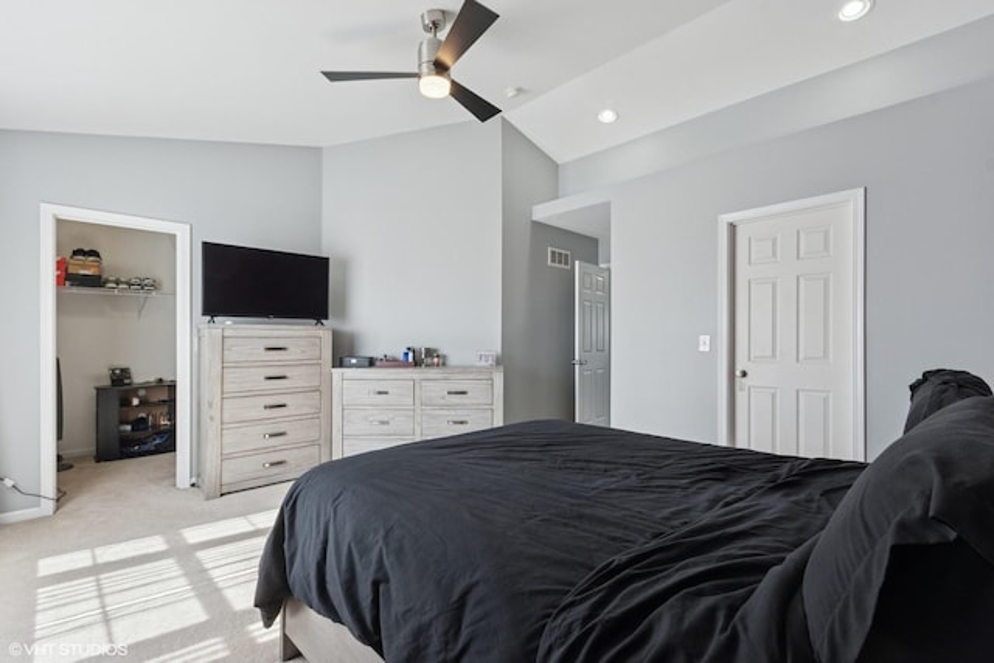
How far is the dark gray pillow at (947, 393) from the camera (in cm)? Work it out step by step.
Edges: (903, 431), (993, 391)
True size ~ 30.9 cm
Apparent size = sqrt((993 - 903)**2 + (431 - 391)**2) = 98 px
Focal length ~ 500 px
Depth = focal length * true size / apparent size = 500 * 30.9 / 98 = 157.7 cm
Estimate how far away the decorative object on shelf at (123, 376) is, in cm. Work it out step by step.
Edges: (108, 376), (133, 376)
True size ~ 24.4 cm
Apparent size = 133 - 108 = 25 px
Depth = focal length * true size / apparent size = 500 * 24.4 / 25 = 488.0 cm
